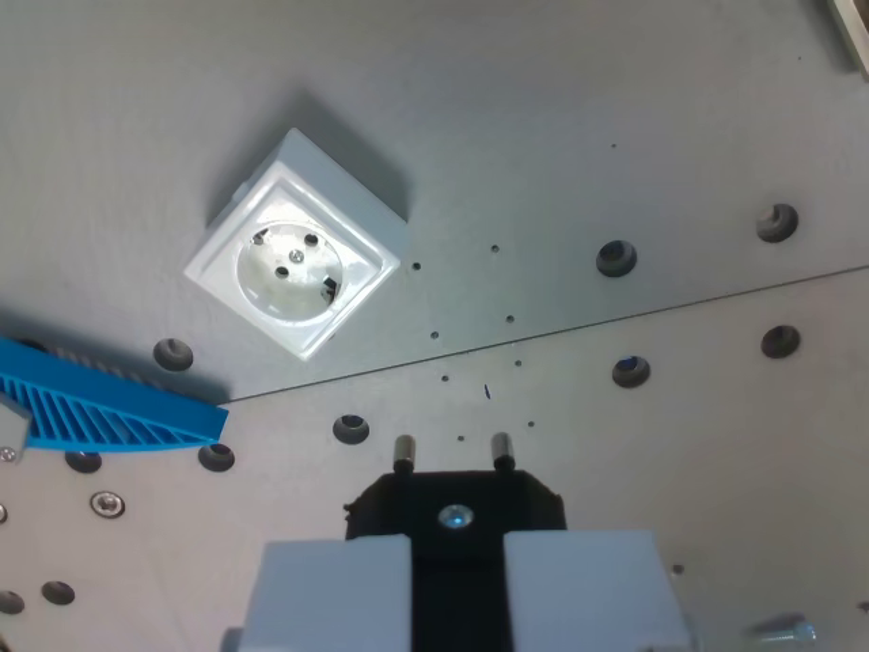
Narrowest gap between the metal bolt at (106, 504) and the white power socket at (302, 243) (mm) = 154 millimeters
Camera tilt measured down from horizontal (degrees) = 62 degrees
